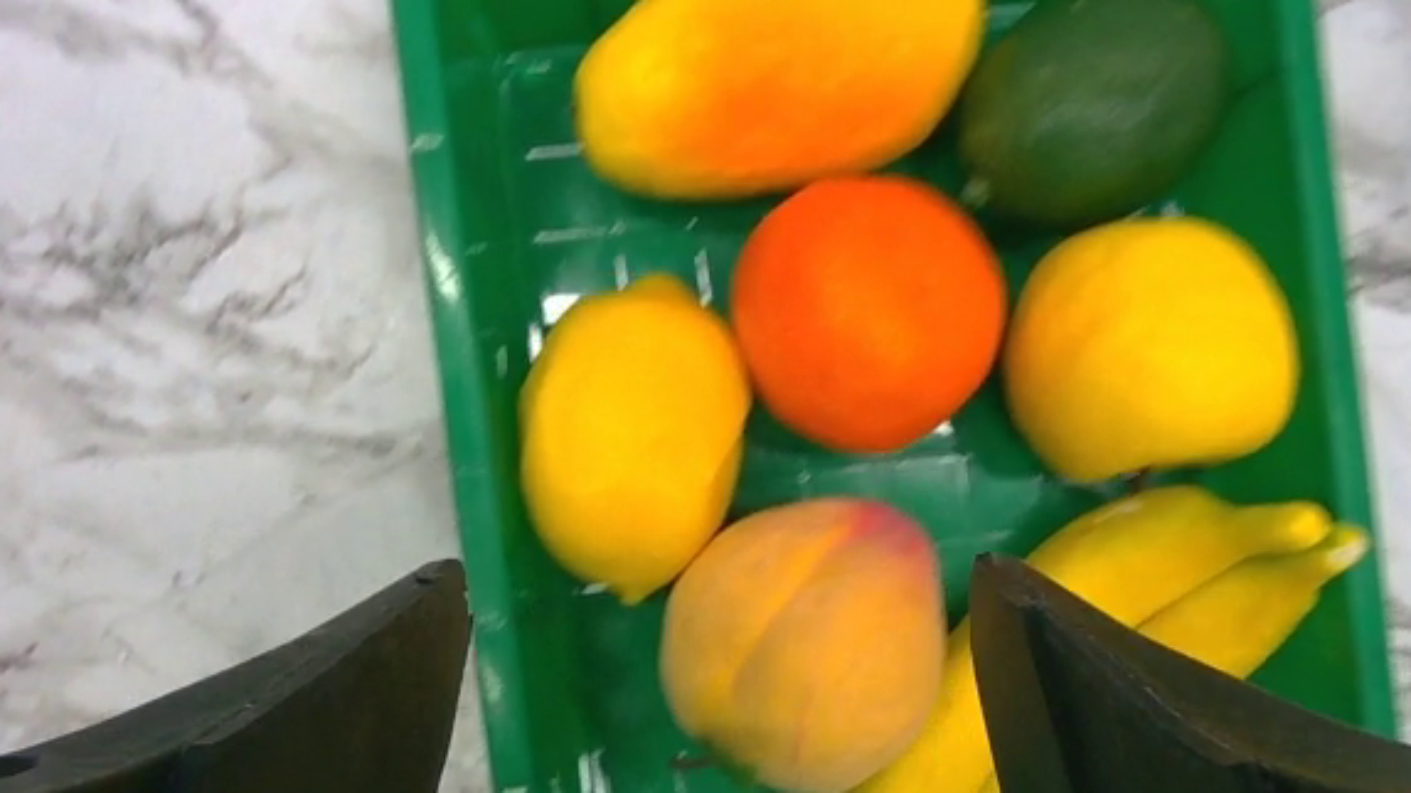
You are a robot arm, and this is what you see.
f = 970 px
[request] Identify the direction, left or right, in which the dark green fruit at pixel 1094,102 must move to be horizontally centred in the picture.
[a] right [b] left
[reply] [b]
[request] Which way, left or right, should the dark green fruit at pixel 1094,102 be dragged across the image to reach the lemon at pixel 636,390?
[a] right [b] left
[reply] [b]
[request] To get to the dark green fruit at pixel 1094,102, what vertical direction in the photo does the lemon at pixel 636,390 need to move in?
[a] down [b] up
[reply] [b]
[request] Hey, quick question: would the dark green fruit at pixel 1094,102 be narrow enough for the gripper if the fingers open to 100 mm?
[a] Yes [b] No
[reply] [a]
[request] Is the measured width of the lemon at pixel 636,390 below 100 mm?
[a] No [b] Yes
[reply] [b]
